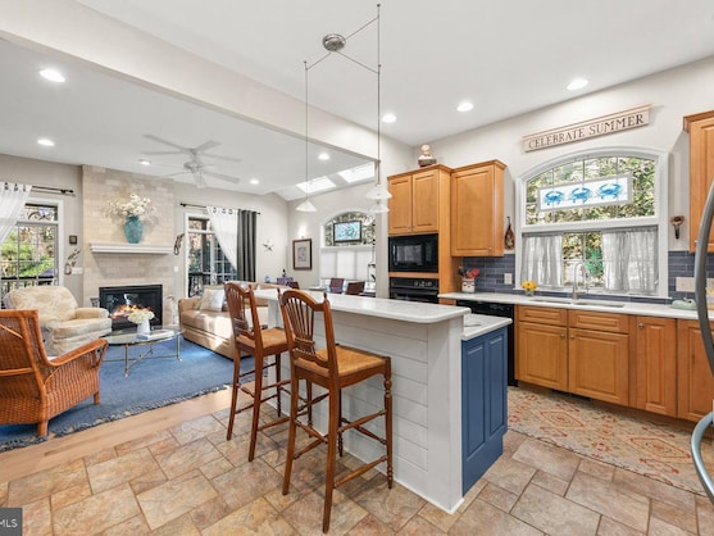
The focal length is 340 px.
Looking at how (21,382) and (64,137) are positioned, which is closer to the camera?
(21,382)

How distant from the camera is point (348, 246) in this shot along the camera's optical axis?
771cm

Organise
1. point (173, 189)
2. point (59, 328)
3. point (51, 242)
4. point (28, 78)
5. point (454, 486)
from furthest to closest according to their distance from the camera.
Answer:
point (173, 189) → point (51, 242) → point (59, 328) → point (28, 78) → point (454, 486)

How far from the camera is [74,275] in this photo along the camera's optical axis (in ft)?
18.6

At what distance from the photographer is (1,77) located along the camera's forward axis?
9.98ft

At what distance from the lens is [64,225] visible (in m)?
5.63

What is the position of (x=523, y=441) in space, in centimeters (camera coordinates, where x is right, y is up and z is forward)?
(122, -127, 256)

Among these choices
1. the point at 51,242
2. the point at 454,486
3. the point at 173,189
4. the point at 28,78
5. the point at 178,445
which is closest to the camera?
the point at 454,486

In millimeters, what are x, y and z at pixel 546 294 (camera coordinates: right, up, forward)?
(2118, -293, 3912)

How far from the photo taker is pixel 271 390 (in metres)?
3.13

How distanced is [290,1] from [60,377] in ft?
10.8

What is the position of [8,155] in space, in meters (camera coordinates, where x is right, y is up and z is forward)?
(-5.45, 1.75, 5.18)

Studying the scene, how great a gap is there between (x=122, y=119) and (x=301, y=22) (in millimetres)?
2856

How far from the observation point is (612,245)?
140 inches

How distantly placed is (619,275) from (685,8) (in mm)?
2170

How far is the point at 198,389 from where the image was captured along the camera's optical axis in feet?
11.3

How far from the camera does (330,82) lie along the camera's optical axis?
10.9ft

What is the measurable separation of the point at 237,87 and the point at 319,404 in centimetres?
284

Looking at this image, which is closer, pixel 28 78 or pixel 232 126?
pixel 28 78

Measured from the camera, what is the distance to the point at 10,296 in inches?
169

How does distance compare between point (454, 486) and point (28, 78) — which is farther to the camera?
point (28, 78)

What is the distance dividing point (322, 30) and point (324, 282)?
5912 millimetres

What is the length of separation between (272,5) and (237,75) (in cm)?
93
